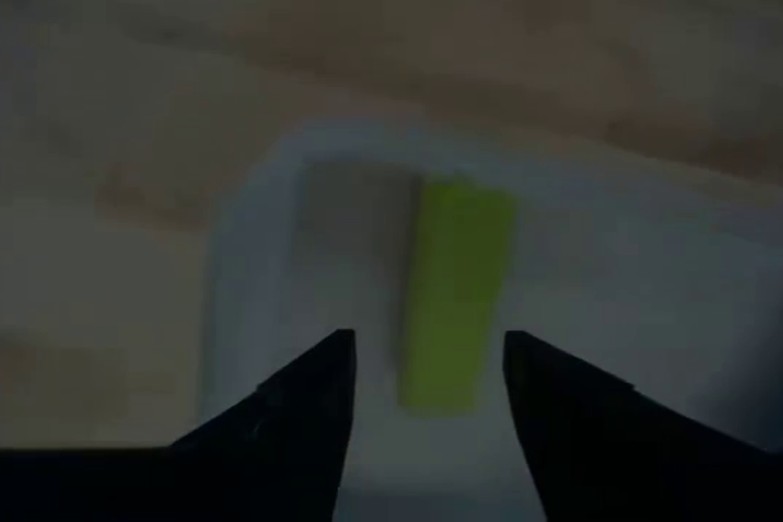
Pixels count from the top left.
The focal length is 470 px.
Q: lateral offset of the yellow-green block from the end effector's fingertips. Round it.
1 cm to the right
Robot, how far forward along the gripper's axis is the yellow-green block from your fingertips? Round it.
4 cm
